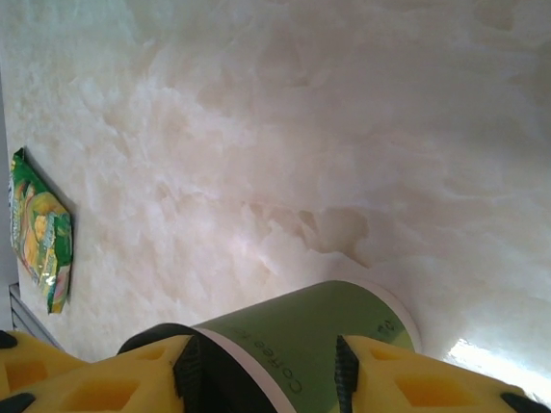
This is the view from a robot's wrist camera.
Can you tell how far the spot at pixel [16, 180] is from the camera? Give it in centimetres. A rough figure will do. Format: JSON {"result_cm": 43}
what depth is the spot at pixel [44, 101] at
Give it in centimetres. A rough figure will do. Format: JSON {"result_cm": 40}
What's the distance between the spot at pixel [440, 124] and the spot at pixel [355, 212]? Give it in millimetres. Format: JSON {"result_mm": 54}
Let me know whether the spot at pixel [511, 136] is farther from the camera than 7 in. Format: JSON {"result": false}
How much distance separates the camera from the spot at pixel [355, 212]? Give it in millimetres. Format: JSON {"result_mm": 184}
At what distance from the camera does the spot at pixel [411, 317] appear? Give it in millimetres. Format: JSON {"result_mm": 173}
